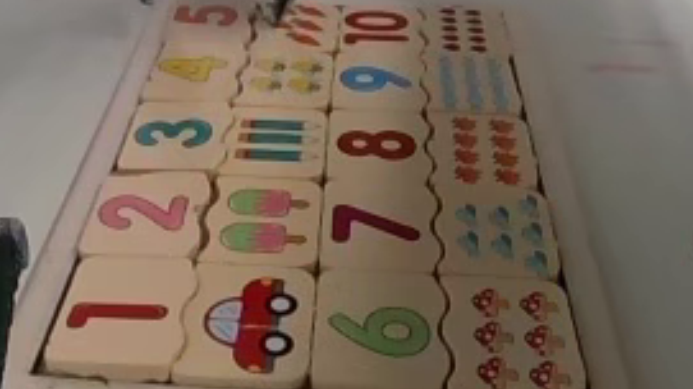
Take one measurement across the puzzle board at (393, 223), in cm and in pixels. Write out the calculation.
True size ≈ 13.0 cm
Edge pixels: (64, 202), (587, 236)
Apparent size = √((587 − 64)² + (236 − 202)²) = 524 px
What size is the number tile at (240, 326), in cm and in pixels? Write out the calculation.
True size ≈ 2.7 cm
Edge pixels: (185, 323), (310, 330)
Apparent size = √((310 − 185)² + (330 − 323)²) = 125 px
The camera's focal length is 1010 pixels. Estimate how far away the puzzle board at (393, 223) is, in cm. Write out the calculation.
Distance from the camera = focal length × true size ÷ apparent size = 1010 × 13.0 ÷ 524 = 25.1 cm
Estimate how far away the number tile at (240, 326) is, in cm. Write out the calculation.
Distance from the camera = focal length × true size ÷ apparent size = 1010 × 2.7 ÷ 125 = 21.8 cm
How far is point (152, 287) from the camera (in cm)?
22.6
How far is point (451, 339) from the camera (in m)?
0.214
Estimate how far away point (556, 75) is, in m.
0.322
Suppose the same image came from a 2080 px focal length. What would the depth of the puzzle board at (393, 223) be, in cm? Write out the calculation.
Distance from the camera = focal length × true size ÷ apparent size = 2080 × 13.0 ÷ 524 = 51.6 cm
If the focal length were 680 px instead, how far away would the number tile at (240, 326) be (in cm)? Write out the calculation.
Distance from the camera = focal length × true size ÷ apparent size = 680 × 2.7 ÷ 125 = 14.7 cm
